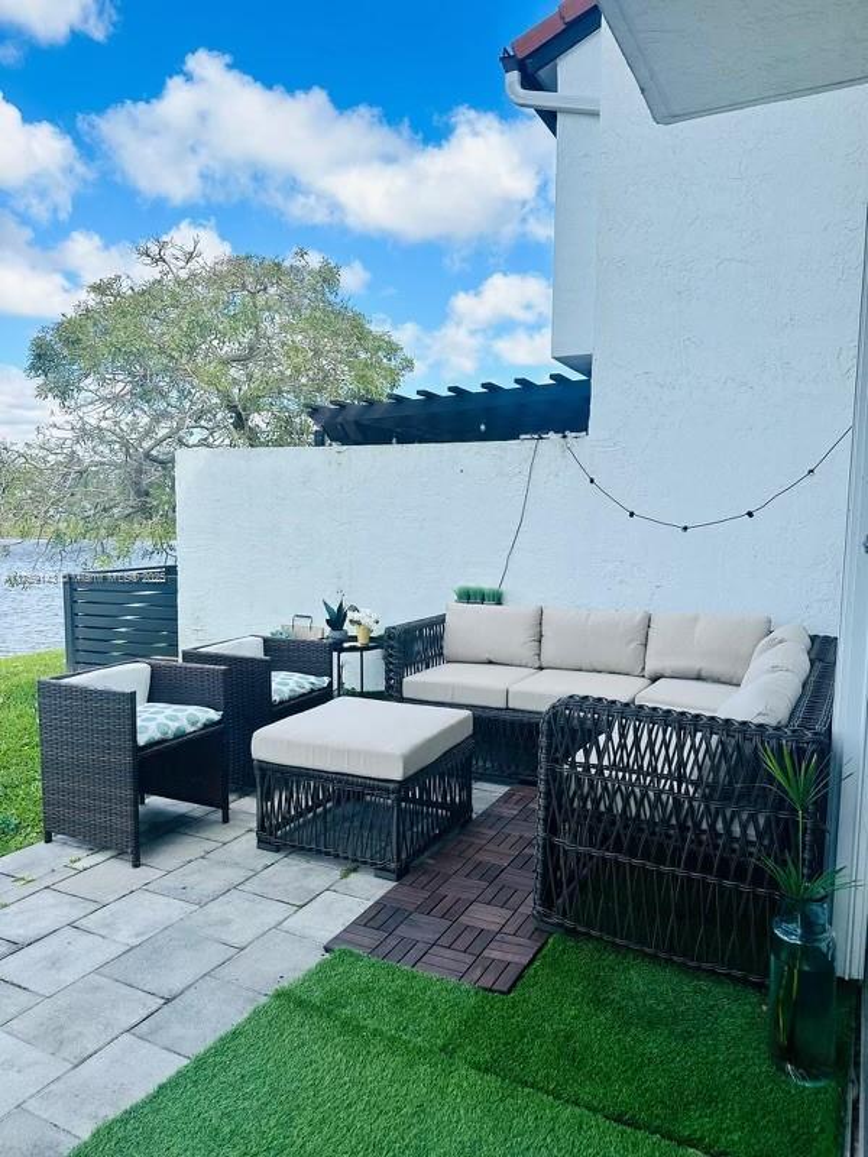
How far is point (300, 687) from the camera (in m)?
5.145
